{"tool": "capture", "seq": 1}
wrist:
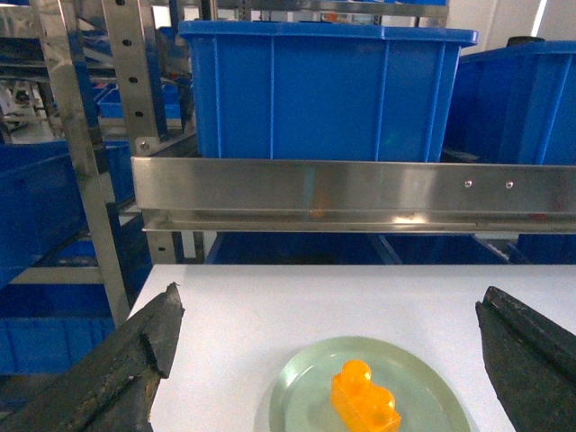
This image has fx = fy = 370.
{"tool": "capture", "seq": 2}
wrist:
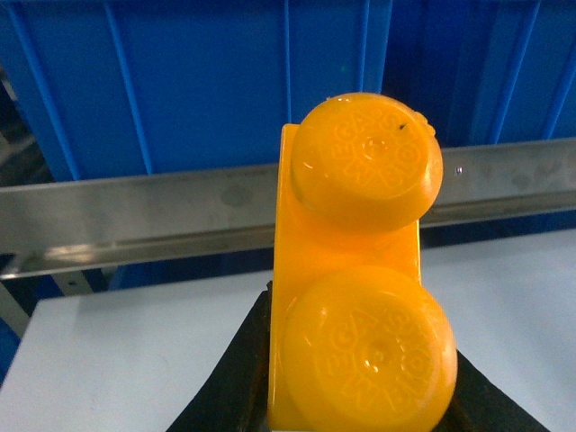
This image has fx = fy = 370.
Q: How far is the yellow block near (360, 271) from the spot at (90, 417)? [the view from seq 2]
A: Roughly 15.5 inches
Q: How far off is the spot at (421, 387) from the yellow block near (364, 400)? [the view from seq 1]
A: Roughly 3.8 inches
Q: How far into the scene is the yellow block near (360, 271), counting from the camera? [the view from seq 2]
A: Roughly 2.5 inches
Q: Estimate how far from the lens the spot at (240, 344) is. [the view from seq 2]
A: Roughly 2.8 inches
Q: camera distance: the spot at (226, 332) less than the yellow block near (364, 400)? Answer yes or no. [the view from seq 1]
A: No
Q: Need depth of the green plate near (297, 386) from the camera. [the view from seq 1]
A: Roughly 14.5 inches
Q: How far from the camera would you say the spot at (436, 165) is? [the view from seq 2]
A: Roughly 2.5 inches
